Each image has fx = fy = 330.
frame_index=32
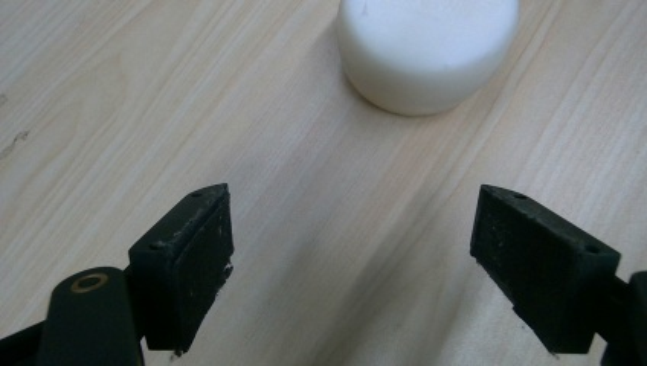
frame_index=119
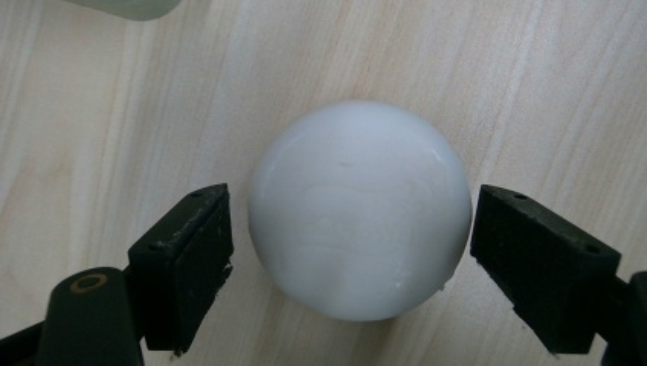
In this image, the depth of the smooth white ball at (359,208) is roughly 89 mm.
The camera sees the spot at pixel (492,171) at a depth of 121 mm.
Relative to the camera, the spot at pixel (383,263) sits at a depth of 90 mm.
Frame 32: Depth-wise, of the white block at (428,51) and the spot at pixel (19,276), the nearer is the white block at (428,51).
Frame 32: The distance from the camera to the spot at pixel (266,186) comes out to 143 mm.
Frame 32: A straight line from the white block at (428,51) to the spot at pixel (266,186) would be 82 mm long.
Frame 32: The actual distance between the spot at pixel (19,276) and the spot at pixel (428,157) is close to 186 mm.
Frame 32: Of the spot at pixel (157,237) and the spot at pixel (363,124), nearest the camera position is the spot at pixel (157,237).
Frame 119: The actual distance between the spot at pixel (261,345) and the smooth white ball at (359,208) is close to 82 mm.
